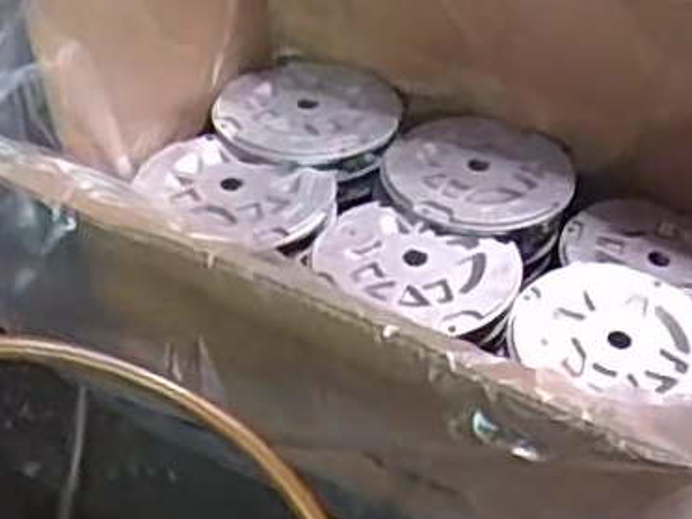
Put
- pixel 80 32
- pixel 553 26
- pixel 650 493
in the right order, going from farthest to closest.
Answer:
pixel 553 26 → pixel 80 32 → pixel 650 493

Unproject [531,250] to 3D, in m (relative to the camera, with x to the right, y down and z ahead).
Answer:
(0.133, -0.007, 0.745)

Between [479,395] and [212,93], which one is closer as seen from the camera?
[479,395]

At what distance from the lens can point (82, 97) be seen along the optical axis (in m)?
0.691

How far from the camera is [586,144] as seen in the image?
0.837 meters

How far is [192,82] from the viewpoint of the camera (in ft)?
2.582

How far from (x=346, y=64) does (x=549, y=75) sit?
162 millimetres

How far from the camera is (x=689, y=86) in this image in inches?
26.97

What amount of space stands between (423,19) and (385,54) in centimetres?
5.0

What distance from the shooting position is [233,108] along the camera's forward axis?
2.636 feet

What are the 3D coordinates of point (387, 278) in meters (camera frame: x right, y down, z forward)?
(0.028, 0.012, 0.686)

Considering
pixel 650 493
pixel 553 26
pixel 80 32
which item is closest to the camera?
pixel 650 493

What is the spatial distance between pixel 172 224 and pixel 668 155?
347 millimetres

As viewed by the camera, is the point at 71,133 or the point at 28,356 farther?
the point at 71,133

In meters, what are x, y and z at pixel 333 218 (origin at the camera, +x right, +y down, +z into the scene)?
(-0.007, -0.028, 0.732)

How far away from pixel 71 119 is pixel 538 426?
0.379 m

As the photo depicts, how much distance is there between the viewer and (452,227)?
2.330ft

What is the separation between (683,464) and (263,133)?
43.4cm

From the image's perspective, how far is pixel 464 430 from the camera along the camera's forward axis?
0.488m

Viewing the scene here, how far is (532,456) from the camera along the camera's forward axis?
1.554 feet

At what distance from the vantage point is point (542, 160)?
759 millimetres

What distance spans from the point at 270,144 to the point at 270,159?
0.046 ft

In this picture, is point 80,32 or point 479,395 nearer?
point 479,395
